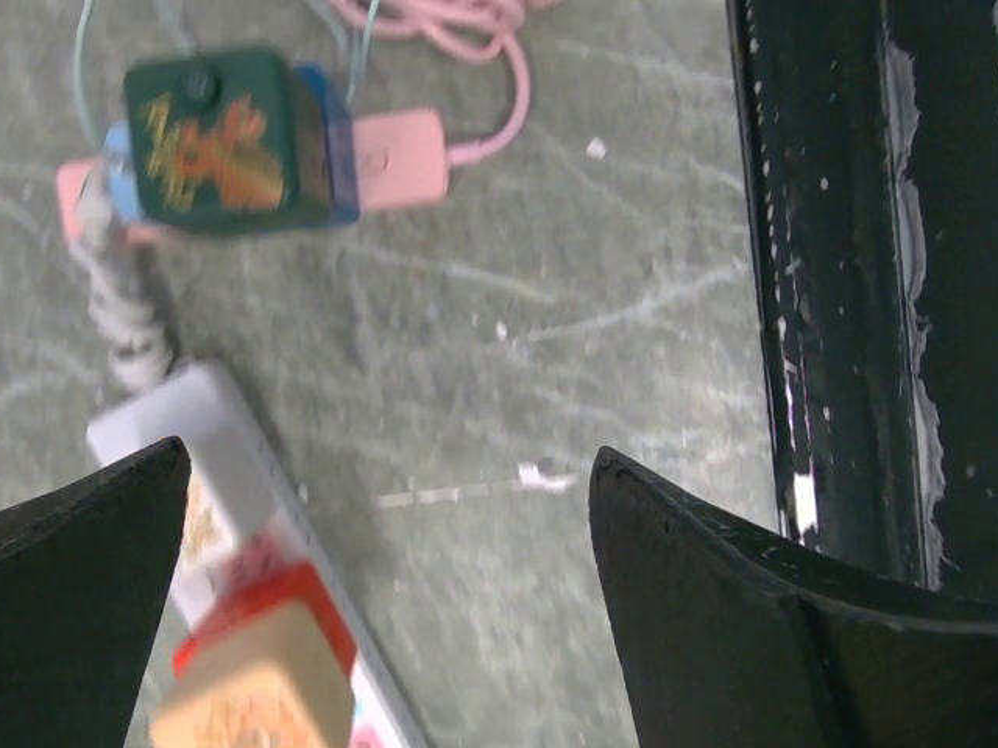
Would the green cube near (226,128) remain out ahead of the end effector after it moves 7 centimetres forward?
Yes
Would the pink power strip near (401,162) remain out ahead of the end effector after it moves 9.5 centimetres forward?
Yes
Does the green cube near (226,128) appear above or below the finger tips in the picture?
Above
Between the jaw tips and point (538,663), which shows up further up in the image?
The jaw tips
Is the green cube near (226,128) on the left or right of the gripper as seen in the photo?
Left
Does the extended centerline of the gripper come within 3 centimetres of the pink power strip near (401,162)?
No
